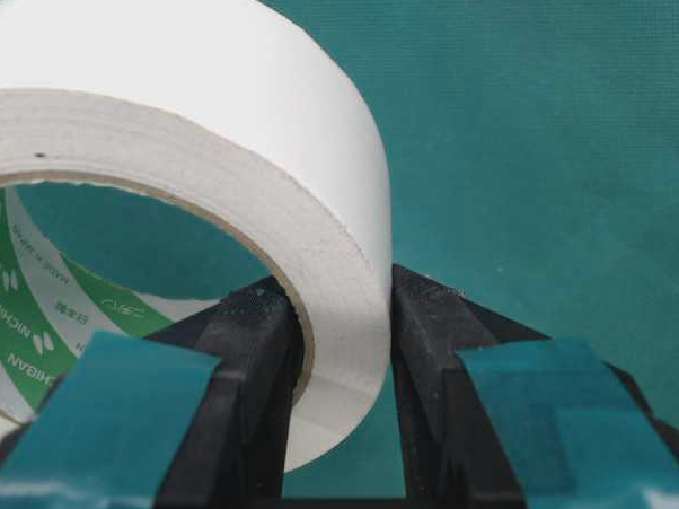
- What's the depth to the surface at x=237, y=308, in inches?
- 4.5 in
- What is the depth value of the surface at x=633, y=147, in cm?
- 26.1 cm
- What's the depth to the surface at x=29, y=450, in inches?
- 2.8 in
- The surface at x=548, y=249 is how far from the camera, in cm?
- 27.4 cm
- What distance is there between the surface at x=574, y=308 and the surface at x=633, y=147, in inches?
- 2.5 in
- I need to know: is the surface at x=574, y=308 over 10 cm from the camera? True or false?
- true
